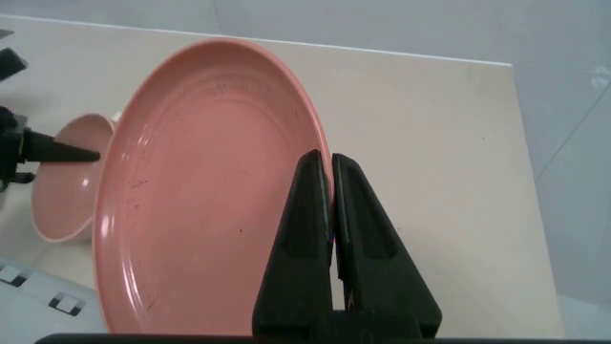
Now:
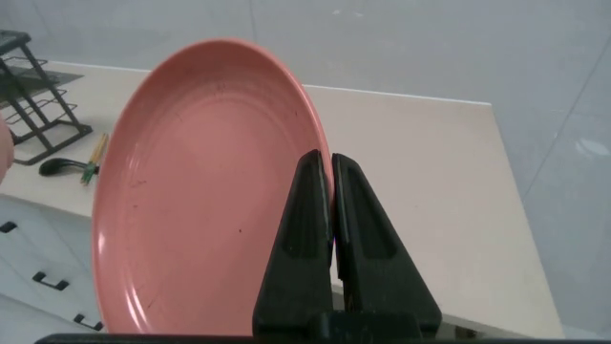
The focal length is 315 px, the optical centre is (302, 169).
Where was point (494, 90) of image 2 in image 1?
[517, 45]
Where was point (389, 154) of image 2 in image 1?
[371, 140]
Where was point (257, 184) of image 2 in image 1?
moved
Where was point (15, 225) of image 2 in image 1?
out of view
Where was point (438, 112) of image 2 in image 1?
[441, 77]
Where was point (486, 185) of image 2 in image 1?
[494, 187]
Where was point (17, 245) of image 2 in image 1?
out of view
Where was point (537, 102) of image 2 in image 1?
[575, 61]
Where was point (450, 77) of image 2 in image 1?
[459, 29]
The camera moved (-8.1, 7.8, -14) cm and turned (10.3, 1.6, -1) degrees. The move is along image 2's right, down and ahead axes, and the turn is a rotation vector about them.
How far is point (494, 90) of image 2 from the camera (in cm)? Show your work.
Same point in image 1: (517, 45)
Lens distortion: small
Without the rotation = (517, 45) rotated by (-10.3, -1.6, 1) degrees = (496, 112)
Parallax in y = 112 - 90 = 22 px
Pixels from centre = 112 - 169 = -57 px
Depth = (focal length × move down - pixels from centre × move ahead) / parallax = (315 × 7.8 - (-57) × (-14)) / 22 = (2457 - 798) / 22 = 1659 / 22 = 75.4 cm
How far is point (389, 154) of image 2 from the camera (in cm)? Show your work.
Same point in image 1: (371, 140)
Lens distortion: small
Without the rotation = (371, 140) rotated by (-10.3, -1.6, 1) degrees = (362, 198)
Parallax in y = 198 - 154 = 44 px
Pixels from centre = 198 - 169 = 29 px
Depth = (focal length × move down - pixels from centre × move ahead) / parallax = (315 × 7.8 - 29 × (-14)) / 44 = (2457 - (-406)) / 44 = 2863 / 44 = 65.1 cm
